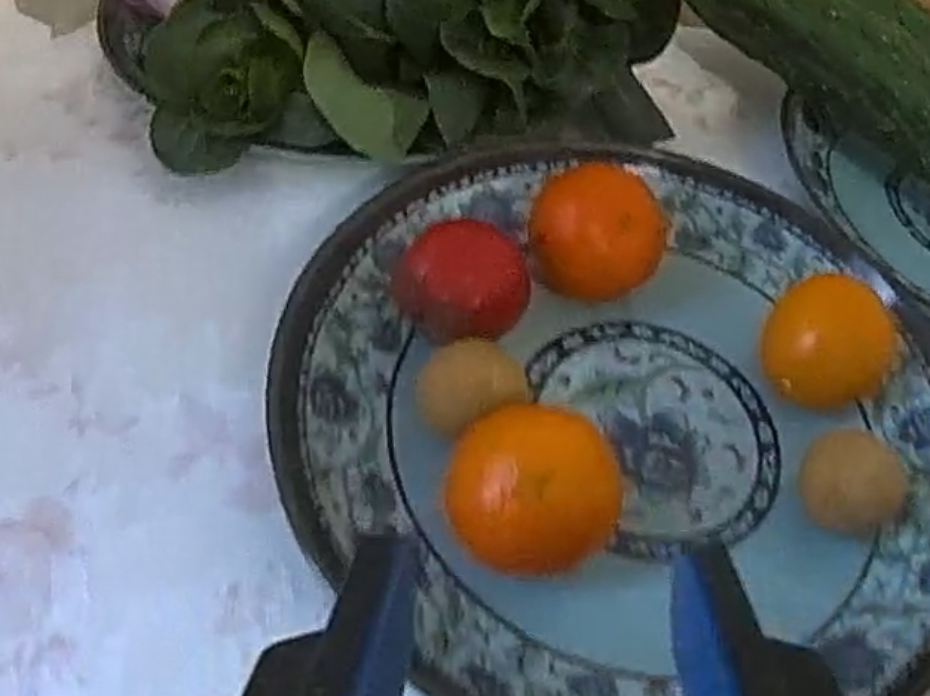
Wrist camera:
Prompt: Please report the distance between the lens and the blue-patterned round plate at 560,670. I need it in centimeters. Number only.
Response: 17.2

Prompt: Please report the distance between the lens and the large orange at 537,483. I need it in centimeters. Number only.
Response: 17.0

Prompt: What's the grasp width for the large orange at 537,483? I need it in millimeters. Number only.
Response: 34

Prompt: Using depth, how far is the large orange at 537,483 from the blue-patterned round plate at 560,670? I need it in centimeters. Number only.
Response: 3.9

